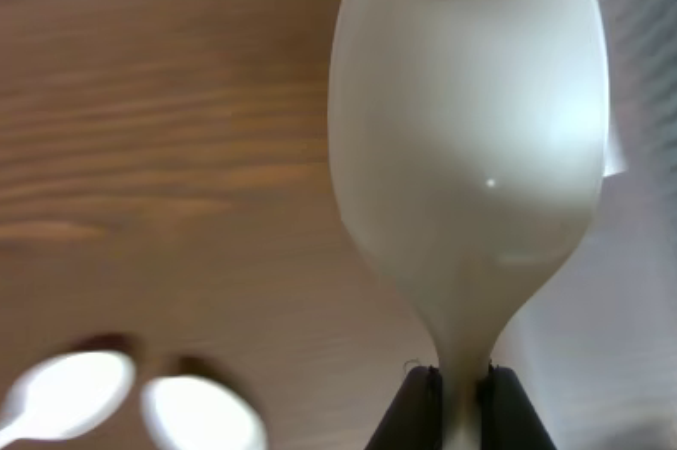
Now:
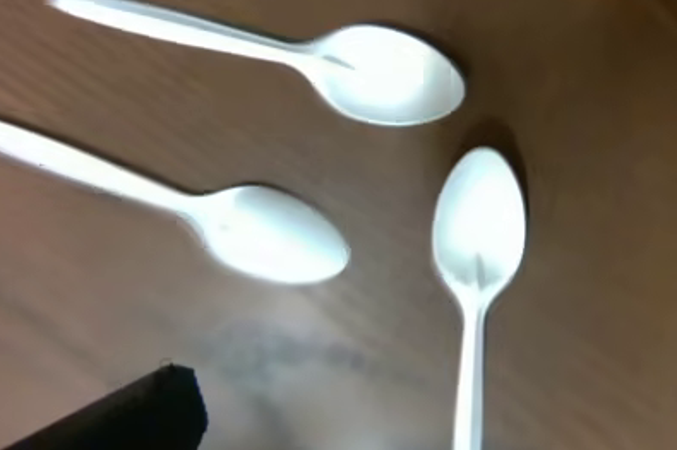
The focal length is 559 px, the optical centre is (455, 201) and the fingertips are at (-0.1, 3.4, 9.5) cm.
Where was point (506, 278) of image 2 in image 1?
[257, 447]
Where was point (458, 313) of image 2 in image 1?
out of view
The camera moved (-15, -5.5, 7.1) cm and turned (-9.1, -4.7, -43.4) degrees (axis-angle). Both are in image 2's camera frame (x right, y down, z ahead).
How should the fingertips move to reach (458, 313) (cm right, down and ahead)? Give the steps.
Match in image 1: out of view, so can't triangulate
Estimated depth ≈ 23.8 cm
Right of the camera = (x - centre x) × depth / focal length = (458 - 455) × 23.8 / 559 = 0.1 cm
Down from the camera = (y - centre y) × depth / focal length = (313 - 201) × 23.8 / 559 = 4.8 cm
From the fingertips = (right, down, depth) - fingertips = (0.1, 4.8, 23.8) - (-0.1, 3.4, 9.5) = (0.2, 1.4, 14.3) cm
Between the fingers? no
